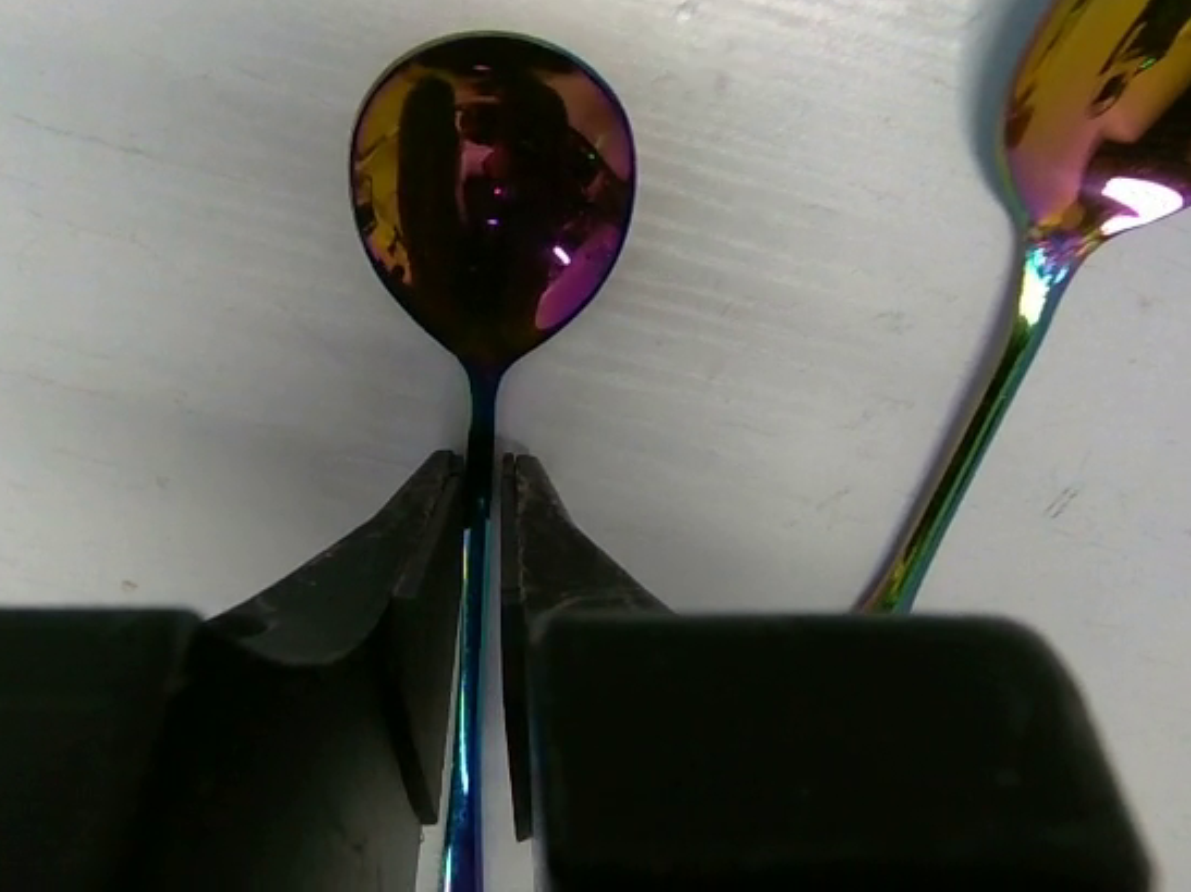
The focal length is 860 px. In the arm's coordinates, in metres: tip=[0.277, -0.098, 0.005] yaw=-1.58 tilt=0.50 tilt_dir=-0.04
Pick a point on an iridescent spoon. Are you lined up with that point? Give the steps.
Iridescent spoon: pixel (1118, 107)
Going straight down, the gripper lands at: (482, 473)
Error right in the image ~ 0.081 m
Error up in the image ~ 0.063 m
Image right, in the arm's axes = (cos(yaw), sin(yaw)) = (cos(-1.58), sin(-1.58)) = (-0.009, -1.000)
Image up, in the arm's axes = (-sin(yaw), cos(yaw)) = (1.000, -0.009)
Move = error right * image right + error up * image up = 0.081 * (-0.009, -1.000) + 0.063 * (1.000, -0.009) = (0.062, -0.082) m
New position = tip + move = (0.277, -0.098) + (0.062, -0.082) = (0.339, -0.180) m
Length of the move = sqrt(0.062**2 + (-0.082)**2) = 0.103 m
Lined up (within 0.02 m)? 0.103 >= 0.02, so no
